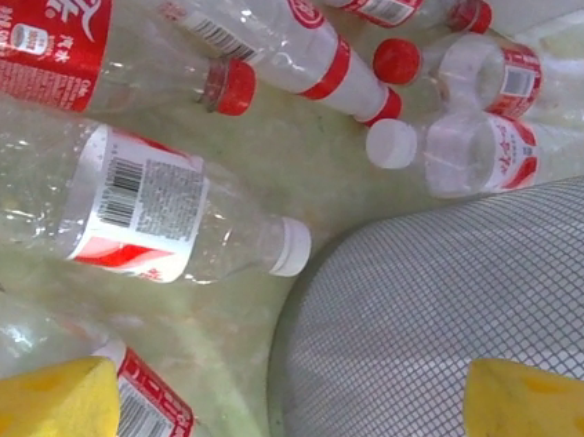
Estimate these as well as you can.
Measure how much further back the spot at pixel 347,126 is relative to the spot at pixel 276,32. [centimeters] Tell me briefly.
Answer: I'd say 8.5 cm.
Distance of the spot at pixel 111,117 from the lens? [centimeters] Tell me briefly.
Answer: About 28.4 cm.
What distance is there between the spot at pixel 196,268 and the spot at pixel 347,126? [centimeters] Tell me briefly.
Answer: 17.1 cm
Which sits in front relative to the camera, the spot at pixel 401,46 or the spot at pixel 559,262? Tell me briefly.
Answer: It's the spot at pixel 559,262.
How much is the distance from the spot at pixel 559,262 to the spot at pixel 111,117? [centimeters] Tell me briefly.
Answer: Straight line: 22.6 cm.
